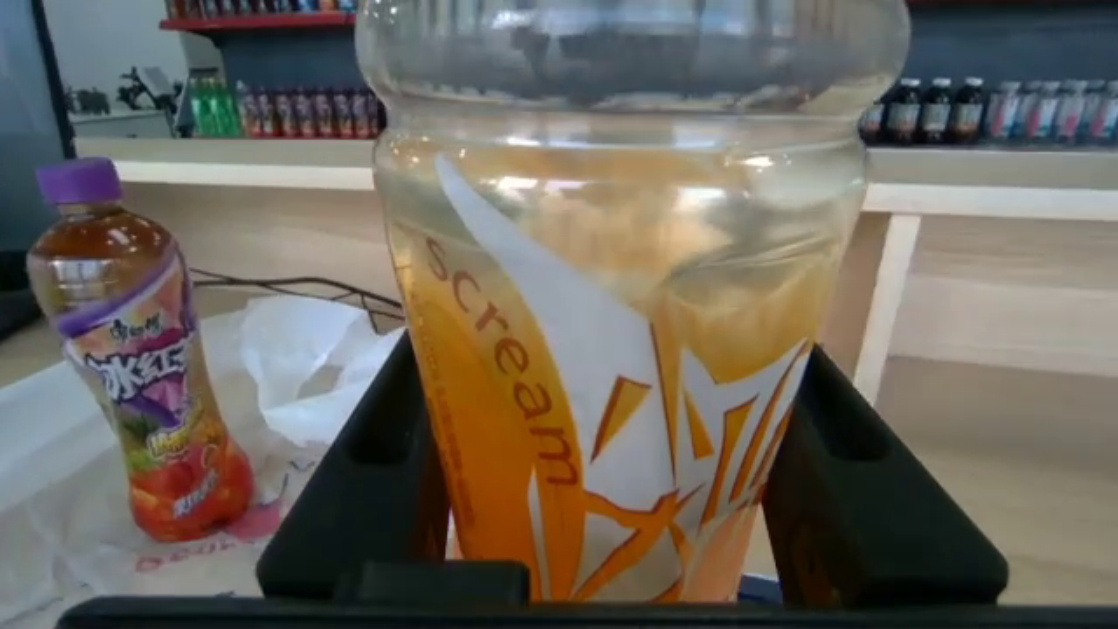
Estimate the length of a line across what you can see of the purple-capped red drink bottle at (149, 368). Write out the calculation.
True size ≈ 21.5 cm
Endpoints: (60, 164), (220, 527)
Apparent size = sqrt((220 - 60)^2 + (527 - 164)^2) = 397 px
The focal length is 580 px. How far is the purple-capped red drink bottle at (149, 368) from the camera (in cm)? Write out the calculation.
Depth = focal length * true size / apparent size = 580 * 21.5 / 397 = 31.4 cm
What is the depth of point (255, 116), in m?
1.863
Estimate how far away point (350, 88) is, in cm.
207.0
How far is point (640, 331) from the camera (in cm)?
6.5
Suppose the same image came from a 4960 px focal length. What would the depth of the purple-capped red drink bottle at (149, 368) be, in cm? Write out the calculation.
Depth = focal length * true size / apparent size = 4960 * 21.5 / 397 = 268.6 cm
